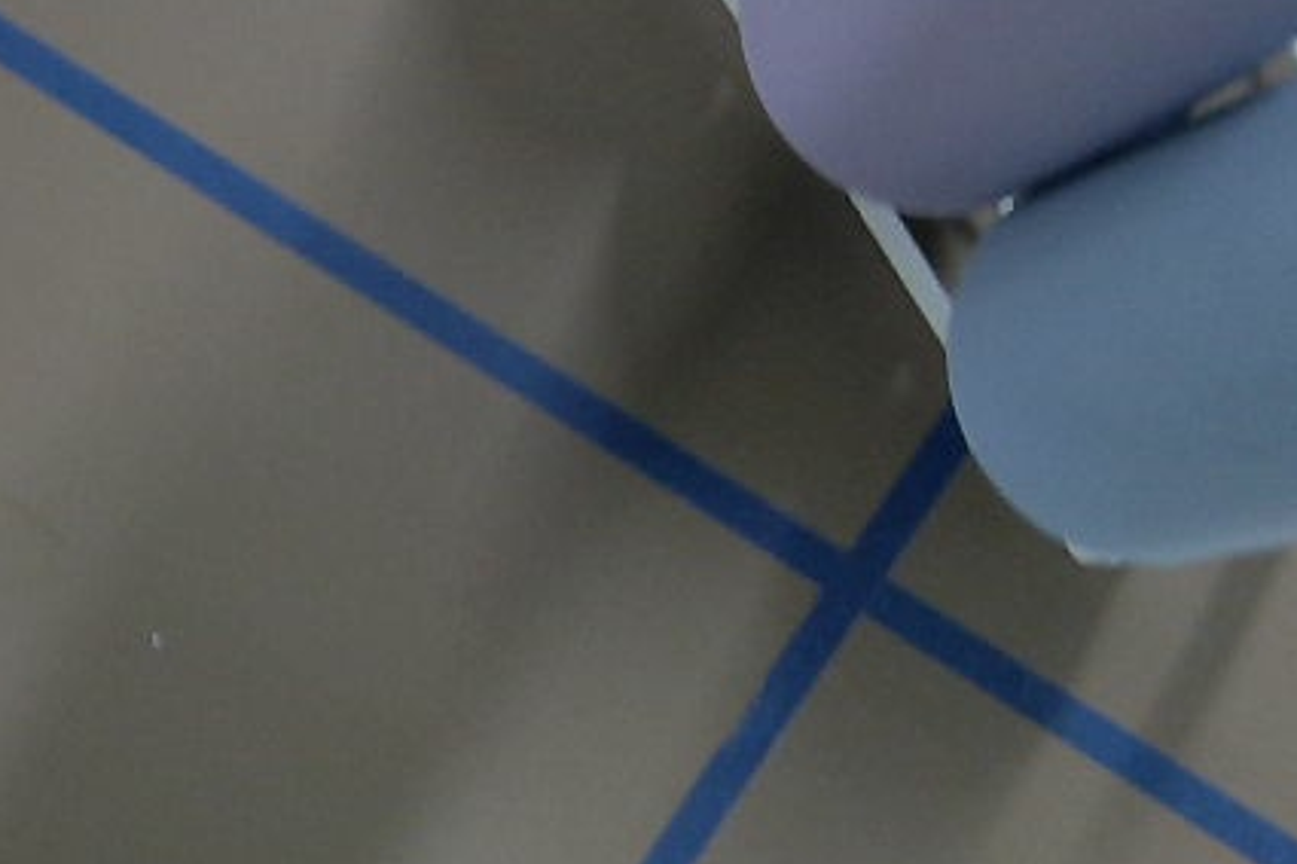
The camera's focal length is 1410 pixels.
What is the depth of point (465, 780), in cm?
31.6
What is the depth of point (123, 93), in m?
0.325
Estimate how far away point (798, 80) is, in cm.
25.1
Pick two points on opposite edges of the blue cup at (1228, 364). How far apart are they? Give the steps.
Physical size ≈ 6.7 cm
Endpoints: (1186, 132), (1262, 549)
Apparent size = √((1262 - 1186)² + (549 - 132)²) = 424 px
